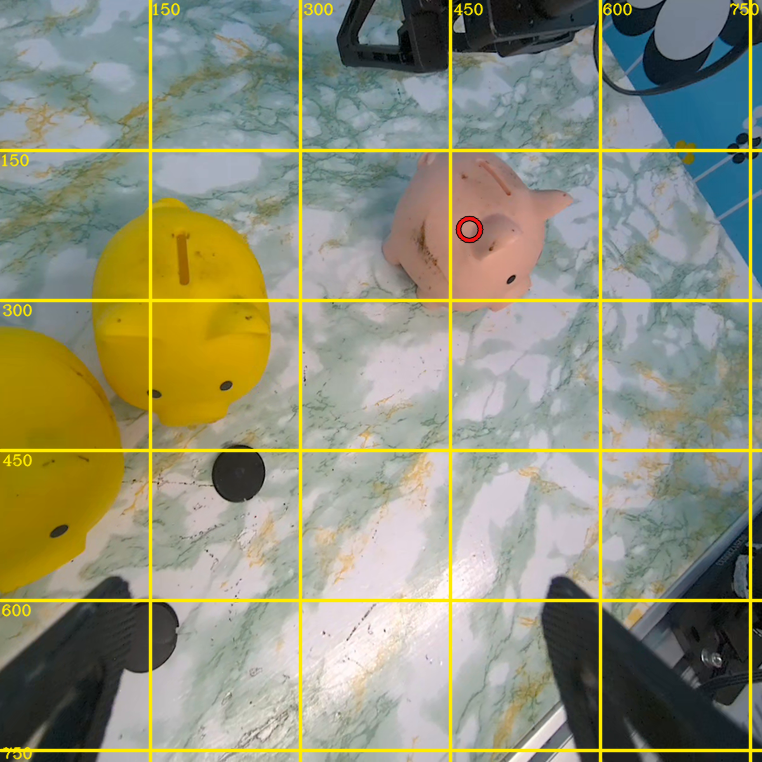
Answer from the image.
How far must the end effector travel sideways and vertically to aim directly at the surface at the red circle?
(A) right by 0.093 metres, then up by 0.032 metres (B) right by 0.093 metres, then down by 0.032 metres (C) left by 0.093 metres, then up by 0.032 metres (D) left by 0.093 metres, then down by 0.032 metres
A
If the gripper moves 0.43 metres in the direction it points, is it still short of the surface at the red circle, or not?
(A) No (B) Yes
A
